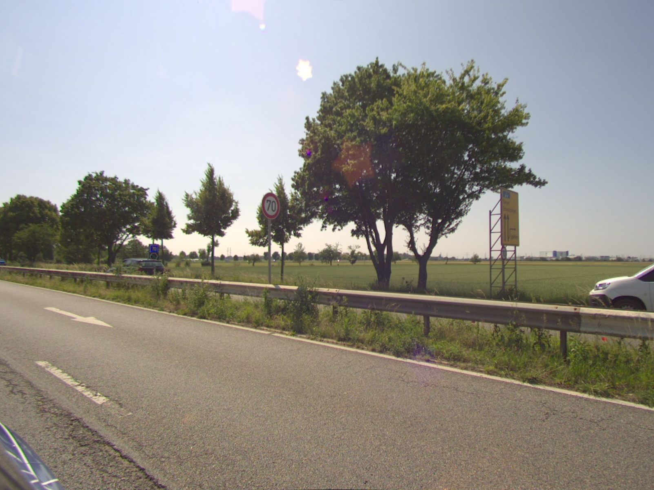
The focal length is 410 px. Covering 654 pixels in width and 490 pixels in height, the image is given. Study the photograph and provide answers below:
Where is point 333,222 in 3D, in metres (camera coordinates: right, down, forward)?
(0.54, -1.62, 29.70)

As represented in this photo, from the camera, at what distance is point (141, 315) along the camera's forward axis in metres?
10.3

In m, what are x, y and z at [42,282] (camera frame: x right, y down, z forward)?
(-13.75, 1.78, 20.20)

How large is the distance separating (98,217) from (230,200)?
19.0m

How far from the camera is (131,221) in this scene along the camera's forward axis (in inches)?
2067

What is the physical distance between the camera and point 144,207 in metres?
51.6

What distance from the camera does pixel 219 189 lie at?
38.7 m

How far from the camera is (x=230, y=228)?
132 feet

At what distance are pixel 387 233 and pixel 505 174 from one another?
24.9 feet

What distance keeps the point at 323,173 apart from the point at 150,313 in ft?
46.7

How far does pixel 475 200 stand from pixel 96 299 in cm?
1902

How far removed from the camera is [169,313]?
34.5ft

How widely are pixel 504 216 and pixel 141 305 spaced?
13.3 m

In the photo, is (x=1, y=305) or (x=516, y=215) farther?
(x=516, y=215)

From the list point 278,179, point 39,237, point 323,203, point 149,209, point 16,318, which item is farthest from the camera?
point 39,237

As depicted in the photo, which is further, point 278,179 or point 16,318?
point 278,179

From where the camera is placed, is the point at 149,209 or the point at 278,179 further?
the point at 149,209

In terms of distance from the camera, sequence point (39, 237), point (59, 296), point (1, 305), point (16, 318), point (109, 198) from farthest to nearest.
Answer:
point (39, 237) → point (109, 198) → point (59, 296) → point (1, 305) → point (16, 318)

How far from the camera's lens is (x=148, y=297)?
12606mm

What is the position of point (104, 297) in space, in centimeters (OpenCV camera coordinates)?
(-739, 170, 1383)

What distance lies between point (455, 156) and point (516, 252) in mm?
5297

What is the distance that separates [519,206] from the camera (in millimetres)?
17336

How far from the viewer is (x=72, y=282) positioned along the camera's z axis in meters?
20.1
